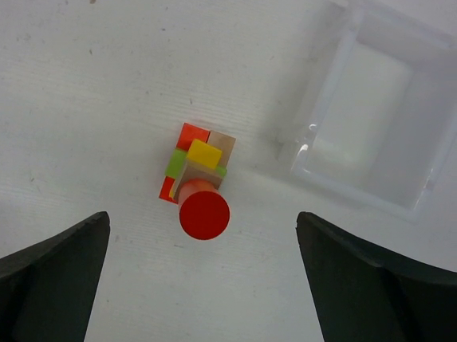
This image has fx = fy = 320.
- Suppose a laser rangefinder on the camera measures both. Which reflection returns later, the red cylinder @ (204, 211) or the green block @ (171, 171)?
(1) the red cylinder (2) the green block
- (2)
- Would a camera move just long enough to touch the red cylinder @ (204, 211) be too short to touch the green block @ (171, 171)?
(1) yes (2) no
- (1)
